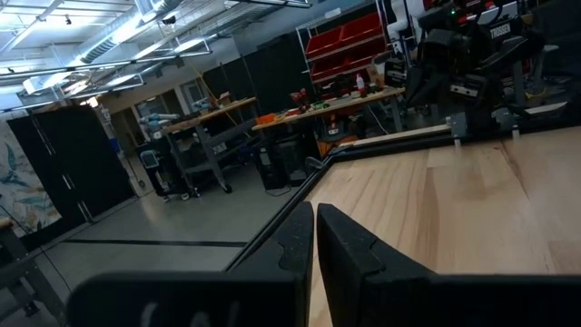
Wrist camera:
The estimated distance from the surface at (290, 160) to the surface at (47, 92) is 4.85m.
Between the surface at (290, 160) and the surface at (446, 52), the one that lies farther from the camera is the surface at (290, 160).
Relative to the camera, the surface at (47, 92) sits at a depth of 5.22m.
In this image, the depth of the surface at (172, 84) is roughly 5.51m.
